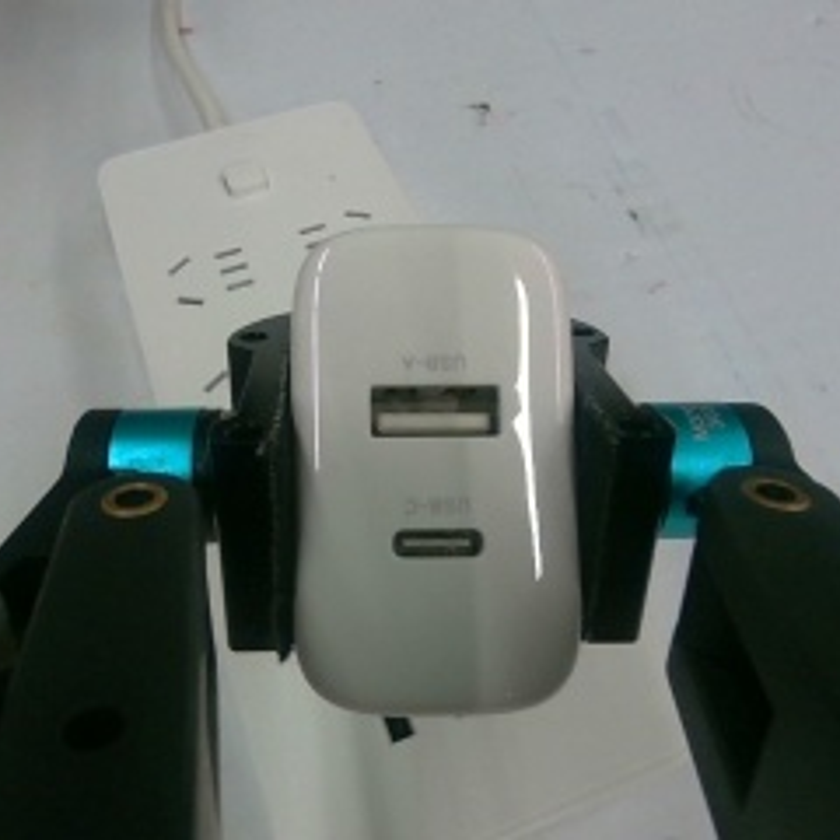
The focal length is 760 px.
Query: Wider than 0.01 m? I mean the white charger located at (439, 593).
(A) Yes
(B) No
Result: A
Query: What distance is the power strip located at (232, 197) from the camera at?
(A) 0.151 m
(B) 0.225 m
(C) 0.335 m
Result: B
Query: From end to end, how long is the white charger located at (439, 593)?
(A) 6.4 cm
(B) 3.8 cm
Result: A
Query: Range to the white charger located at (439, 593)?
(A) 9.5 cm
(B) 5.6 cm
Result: A
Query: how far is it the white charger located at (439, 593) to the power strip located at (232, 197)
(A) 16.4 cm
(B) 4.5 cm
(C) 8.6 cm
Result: A
